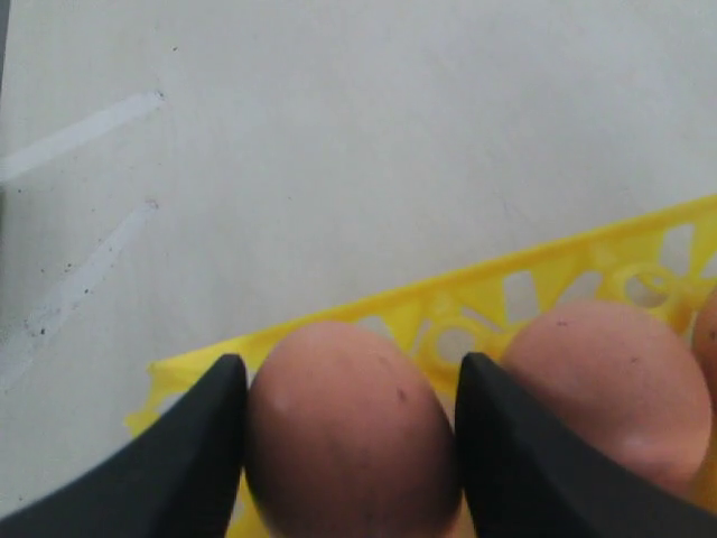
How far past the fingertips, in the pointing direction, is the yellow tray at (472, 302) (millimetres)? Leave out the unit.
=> 69
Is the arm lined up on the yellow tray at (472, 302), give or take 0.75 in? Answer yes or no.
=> no
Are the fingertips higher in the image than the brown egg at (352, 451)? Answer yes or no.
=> yes
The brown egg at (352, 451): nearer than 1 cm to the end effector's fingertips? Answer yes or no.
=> no
